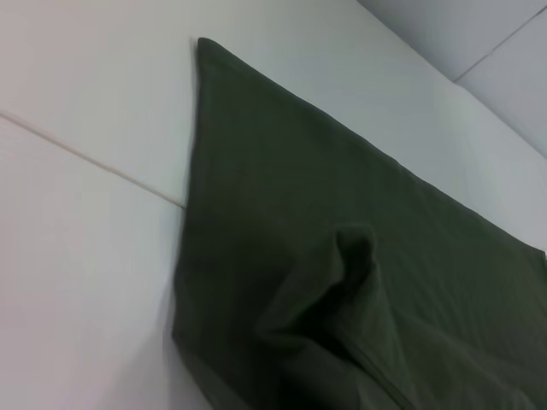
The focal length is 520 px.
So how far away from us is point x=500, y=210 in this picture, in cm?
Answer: It's roughly 68.8 cm from the lens.
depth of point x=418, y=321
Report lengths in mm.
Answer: The depth is 407 mm.
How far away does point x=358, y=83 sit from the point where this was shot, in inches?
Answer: Its depth is about 24.1 in.
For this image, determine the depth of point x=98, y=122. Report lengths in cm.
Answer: The camera is 31.1 cm from point x=98, y=122.
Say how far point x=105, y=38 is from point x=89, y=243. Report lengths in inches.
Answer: I get 6.6 in.
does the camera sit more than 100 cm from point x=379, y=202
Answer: Nope
